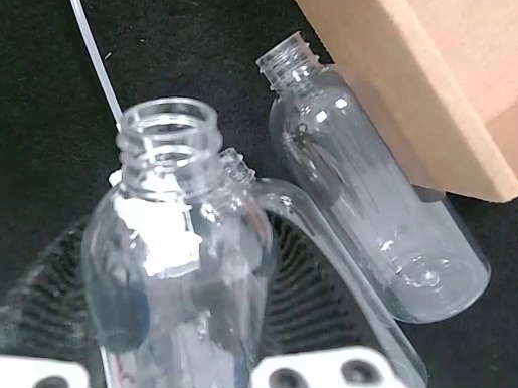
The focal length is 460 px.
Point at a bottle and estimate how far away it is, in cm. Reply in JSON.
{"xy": [406, 243], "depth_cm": 15.6}
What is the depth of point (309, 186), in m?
0.165
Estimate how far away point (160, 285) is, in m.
0.097
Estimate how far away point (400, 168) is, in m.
0.158
